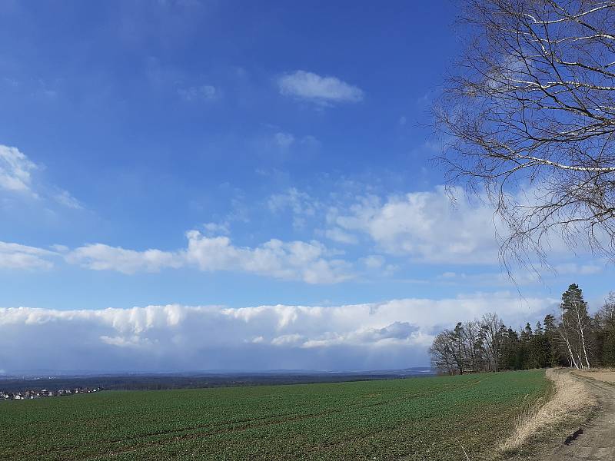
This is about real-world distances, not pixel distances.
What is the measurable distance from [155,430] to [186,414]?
9405 mm

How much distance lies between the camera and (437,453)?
44.8 ft

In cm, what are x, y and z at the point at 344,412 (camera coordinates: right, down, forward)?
(260, 1266, 3042)

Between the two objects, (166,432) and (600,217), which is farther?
(166,432)

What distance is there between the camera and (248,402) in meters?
44.9

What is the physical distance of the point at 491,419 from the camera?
21.7m

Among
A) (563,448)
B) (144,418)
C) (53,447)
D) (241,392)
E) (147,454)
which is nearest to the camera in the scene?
(563,448)

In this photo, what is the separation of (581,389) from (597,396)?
4139 millimetres

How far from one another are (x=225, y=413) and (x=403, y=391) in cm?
2742

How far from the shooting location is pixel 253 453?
51.8 ft

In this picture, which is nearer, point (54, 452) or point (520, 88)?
point (520, 88)

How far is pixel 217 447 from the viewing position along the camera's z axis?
701 inches

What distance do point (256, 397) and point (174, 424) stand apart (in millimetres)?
25118

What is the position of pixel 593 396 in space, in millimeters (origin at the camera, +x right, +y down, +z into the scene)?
(16204, 9443, 24781)

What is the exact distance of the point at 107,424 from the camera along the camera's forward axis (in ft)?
98.5

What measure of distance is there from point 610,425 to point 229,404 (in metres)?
33.5

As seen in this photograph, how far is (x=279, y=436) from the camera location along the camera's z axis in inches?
772

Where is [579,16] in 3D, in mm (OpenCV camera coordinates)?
(3055, -2407, 4910)

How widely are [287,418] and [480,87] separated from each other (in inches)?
1085

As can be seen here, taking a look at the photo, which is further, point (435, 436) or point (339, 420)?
point (339, 420)

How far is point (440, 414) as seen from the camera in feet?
82.5

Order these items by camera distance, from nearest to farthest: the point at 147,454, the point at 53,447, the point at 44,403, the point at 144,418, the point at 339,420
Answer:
1. the point at 147,454
2. the point at 53,447
3. the point at 339,420
4. the point at 144,418
5. the point at 44,403

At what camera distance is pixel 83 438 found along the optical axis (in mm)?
23328
